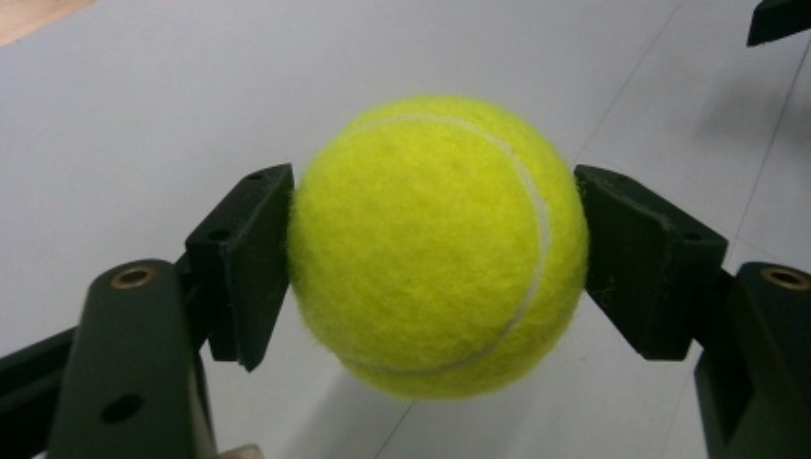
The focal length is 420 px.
<question>How wide should I open the fingers to get around the tennis ball?</question>
<answer>6.5 centimeters</answer>
<question>Find the distance between the tennis ball and the camera.</question>
<answer>7.9 centimeters</answer>
